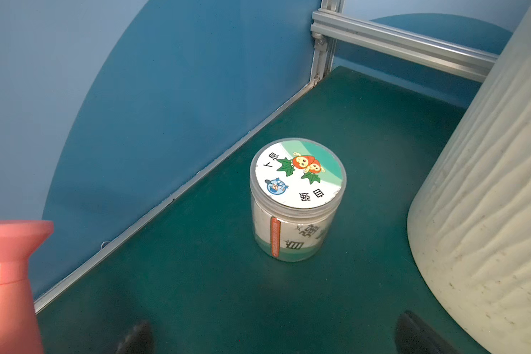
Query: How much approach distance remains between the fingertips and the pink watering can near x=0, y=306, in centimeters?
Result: 2.4 centimeters.
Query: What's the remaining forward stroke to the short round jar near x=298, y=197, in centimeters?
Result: 10.1 centimeters.
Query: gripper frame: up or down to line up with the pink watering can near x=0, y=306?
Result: Down.
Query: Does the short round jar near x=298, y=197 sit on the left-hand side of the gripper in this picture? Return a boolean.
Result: False
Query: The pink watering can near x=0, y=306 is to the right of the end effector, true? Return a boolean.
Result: False
